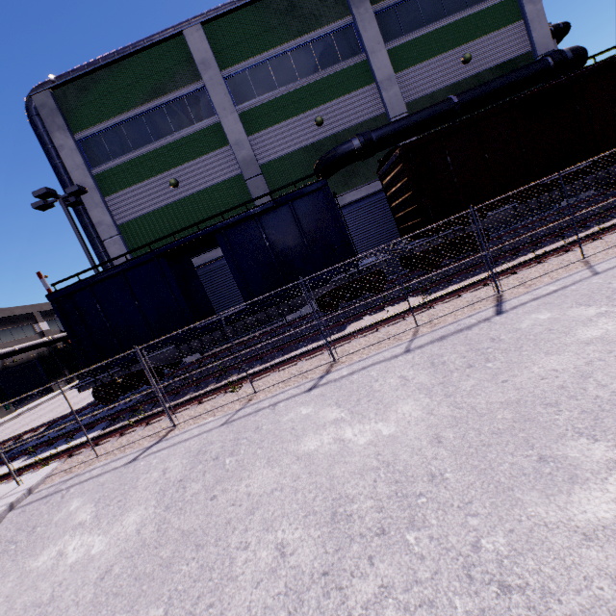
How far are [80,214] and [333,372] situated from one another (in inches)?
683

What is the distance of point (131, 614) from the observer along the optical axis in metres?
3.30

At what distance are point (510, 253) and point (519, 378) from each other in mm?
7208

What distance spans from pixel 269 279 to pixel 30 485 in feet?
27.7

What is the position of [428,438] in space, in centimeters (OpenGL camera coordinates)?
(159, -172, -406)

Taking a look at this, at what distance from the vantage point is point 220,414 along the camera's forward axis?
7.10 metres

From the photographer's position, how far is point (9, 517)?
641 centimetres

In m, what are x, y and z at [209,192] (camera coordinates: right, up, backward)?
(-5.11, 6.01, -15.97)

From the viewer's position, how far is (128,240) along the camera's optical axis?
16125 millimetres

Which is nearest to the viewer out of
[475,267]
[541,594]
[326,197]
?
[541,594]

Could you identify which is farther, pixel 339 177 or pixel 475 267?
pixel 339 177

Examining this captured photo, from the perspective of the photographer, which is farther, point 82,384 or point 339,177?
point 339,177

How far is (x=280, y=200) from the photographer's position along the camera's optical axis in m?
11.1

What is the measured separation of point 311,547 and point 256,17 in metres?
20.6

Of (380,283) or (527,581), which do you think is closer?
(527,581)

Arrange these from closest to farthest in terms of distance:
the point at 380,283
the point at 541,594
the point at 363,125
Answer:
the point at 541,594 < the point at 380,283 < the point at 363,125

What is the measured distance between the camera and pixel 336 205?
37.0ft

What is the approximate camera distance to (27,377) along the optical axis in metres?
34.5

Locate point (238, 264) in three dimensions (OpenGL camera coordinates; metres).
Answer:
(-2.59, 1.62, -11.42)

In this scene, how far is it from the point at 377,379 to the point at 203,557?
3718mm

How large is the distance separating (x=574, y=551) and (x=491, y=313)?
4.87 meters

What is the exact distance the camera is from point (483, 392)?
453 cm

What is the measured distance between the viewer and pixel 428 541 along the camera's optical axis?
109 inches
